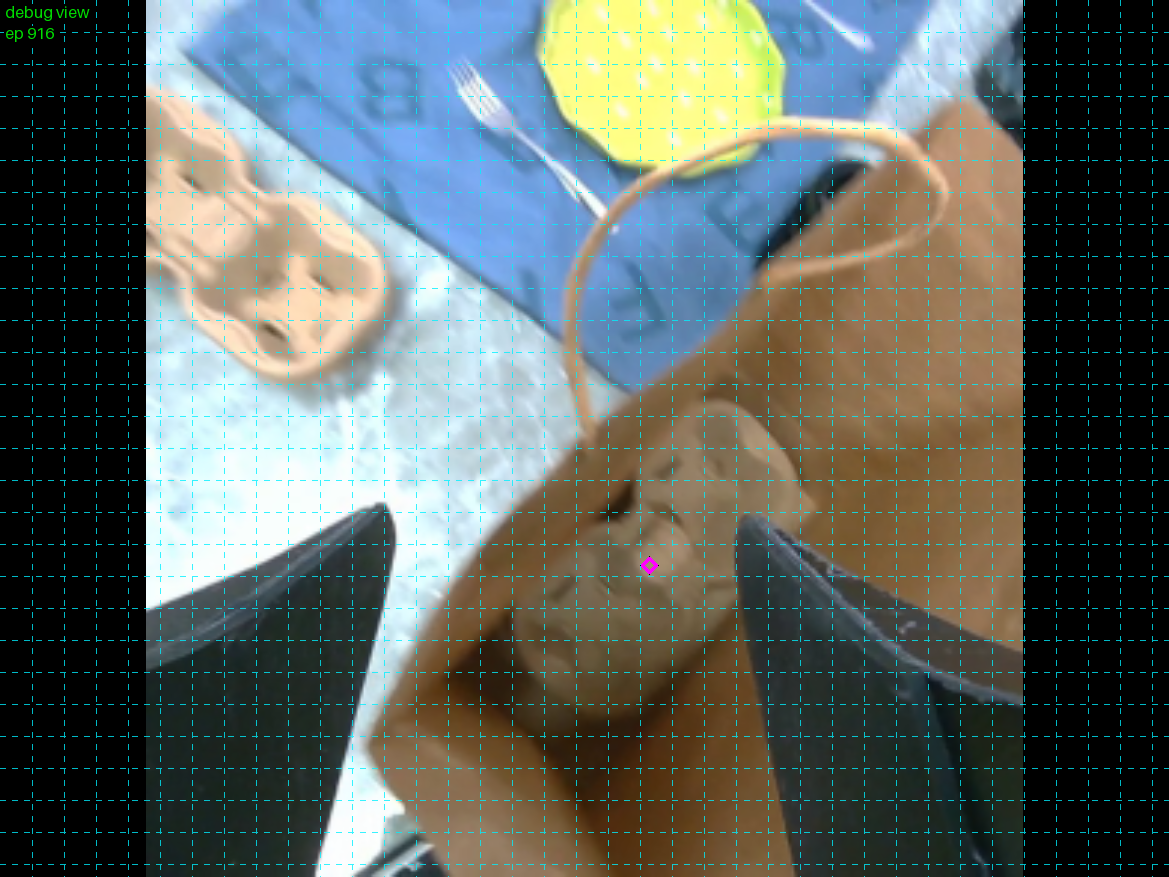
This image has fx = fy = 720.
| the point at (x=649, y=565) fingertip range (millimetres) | 313 |
